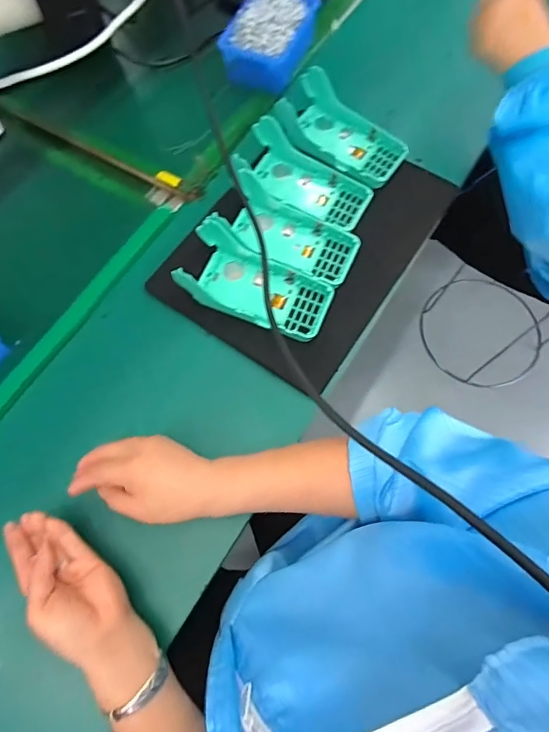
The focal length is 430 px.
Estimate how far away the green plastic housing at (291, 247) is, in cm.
51.2
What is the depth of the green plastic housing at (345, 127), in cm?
56.3
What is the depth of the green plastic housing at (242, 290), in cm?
49.8
